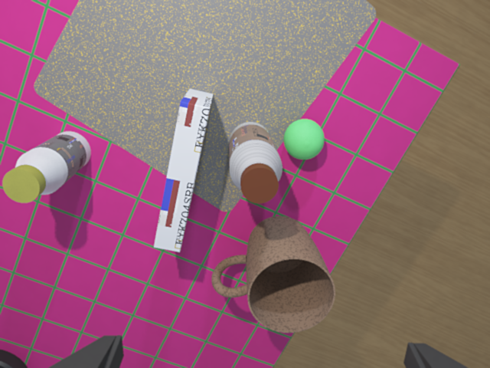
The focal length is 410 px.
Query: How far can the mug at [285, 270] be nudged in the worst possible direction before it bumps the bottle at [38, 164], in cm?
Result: 17.8 cm
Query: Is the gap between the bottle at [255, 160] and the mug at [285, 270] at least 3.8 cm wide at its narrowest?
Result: yes
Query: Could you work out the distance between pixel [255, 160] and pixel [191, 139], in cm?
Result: 6.2 cm
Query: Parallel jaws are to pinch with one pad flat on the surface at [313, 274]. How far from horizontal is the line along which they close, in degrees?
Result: 3 degrees
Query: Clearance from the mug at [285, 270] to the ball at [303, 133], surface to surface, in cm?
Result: 7.5 cm
